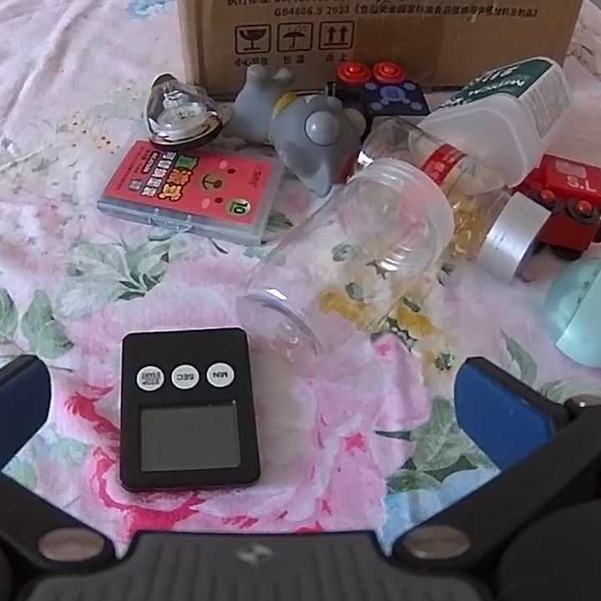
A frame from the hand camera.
If the black digital timer were pushed directly away from the grey toy elephant, would it move to the right or left in the image?

Left

If the hand sits mid-frame, which side of it, right or left, has less room to spare because of the black digital timer?

Left

If fog creeps into the image from the bottom edge, which of the black digital timer or the grey toy elephant is swallowed first?

The black digital timer

